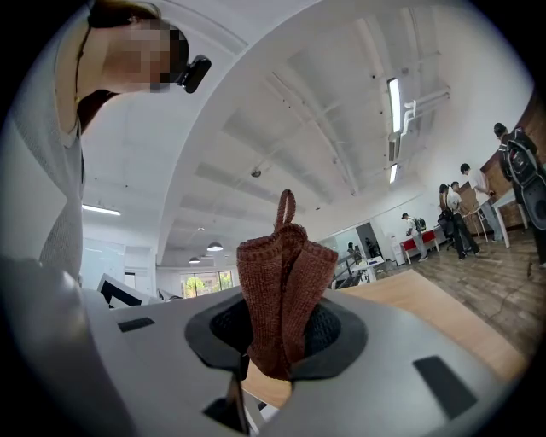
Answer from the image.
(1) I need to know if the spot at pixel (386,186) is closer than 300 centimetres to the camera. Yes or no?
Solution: No.
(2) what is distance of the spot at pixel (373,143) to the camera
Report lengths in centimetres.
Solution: 280.8 centimetres.
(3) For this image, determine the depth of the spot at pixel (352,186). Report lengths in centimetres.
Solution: 478.7 centimetres.
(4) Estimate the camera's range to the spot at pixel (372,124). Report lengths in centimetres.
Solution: 222.3 centimetres.
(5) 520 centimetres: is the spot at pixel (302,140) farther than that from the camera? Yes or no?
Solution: No.
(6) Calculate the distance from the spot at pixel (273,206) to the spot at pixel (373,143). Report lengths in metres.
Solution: 4.223 metres.
